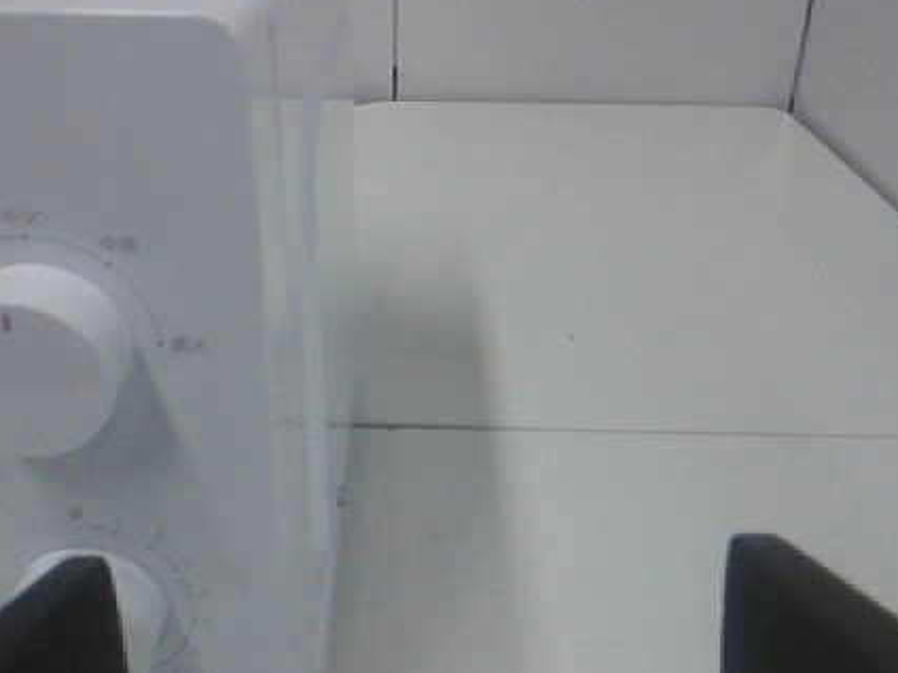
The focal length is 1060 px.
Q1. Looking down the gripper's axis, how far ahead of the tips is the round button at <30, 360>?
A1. 3.6 inches.

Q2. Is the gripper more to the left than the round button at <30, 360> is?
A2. No.

